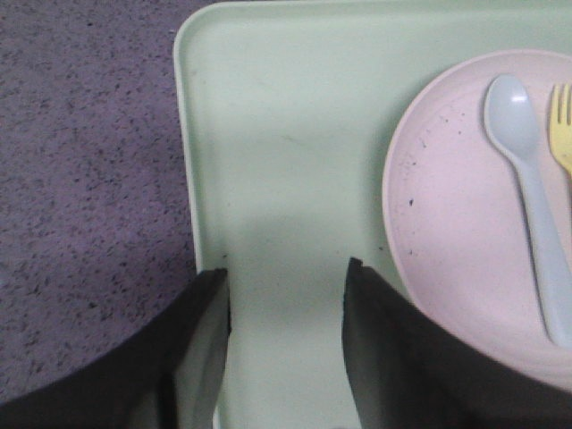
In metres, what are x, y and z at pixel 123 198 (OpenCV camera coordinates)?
(-0.085, 0.002, 0.230)

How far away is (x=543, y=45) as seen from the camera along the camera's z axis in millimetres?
286

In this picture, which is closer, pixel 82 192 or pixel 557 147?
pixel 82 192

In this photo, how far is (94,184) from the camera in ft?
0.75

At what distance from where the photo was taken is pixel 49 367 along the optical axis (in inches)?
8.11

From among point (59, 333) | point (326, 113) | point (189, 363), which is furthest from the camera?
point (326, 113)

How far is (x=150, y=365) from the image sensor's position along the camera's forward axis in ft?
0.23

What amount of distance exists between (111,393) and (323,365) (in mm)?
173

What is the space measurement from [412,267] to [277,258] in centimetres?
7.0

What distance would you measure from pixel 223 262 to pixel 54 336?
8.6cm

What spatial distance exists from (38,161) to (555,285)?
27.9 centimetres

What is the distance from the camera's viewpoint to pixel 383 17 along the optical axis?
27.6 centimetres

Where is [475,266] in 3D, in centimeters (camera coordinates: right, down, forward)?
(10.2, 3.9, 23.9)

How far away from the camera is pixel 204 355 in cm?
8.9

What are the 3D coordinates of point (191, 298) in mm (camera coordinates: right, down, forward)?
(-21, 23, 98)

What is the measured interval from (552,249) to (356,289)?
184 millimetres

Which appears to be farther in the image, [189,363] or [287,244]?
[287,244]

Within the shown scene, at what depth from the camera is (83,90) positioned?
242mm

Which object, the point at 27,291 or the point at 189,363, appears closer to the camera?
the point at 189,363

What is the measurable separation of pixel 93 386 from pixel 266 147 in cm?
18.9

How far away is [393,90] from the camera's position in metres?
0.27

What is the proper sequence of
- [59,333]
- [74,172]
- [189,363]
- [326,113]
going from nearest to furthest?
[189,363] → [59,333] → [74,172] → [326,113]

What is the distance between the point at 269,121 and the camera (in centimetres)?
25.0
